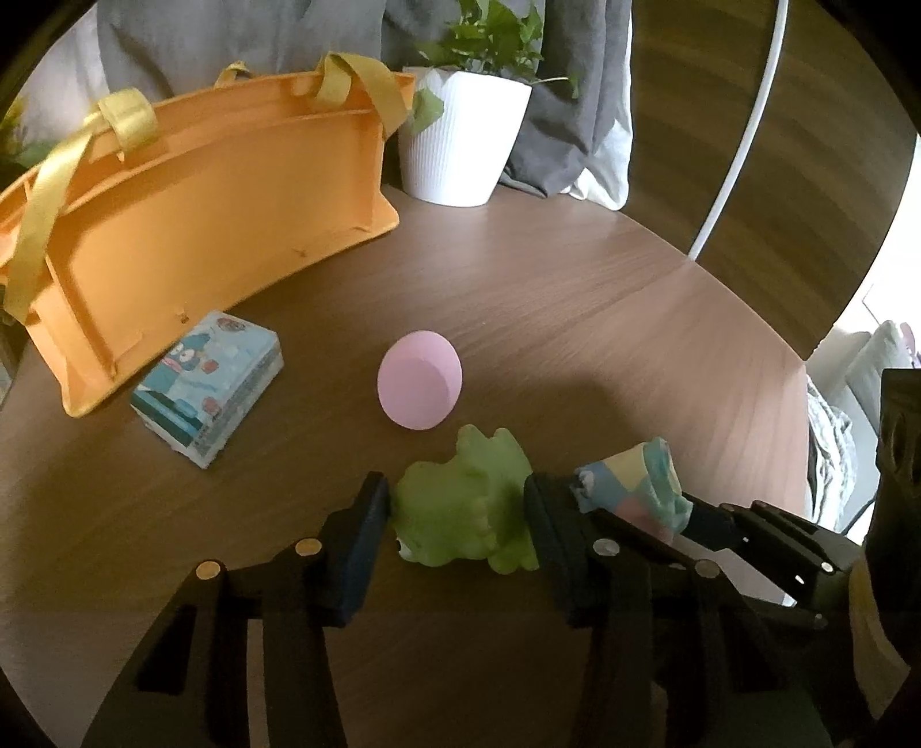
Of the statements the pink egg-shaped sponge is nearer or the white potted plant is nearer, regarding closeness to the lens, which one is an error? The white potted plant is nearer.
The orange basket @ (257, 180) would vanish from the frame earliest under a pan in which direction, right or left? Right.
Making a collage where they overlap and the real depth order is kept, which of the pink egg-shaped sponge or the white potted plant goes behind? The white potted plant.
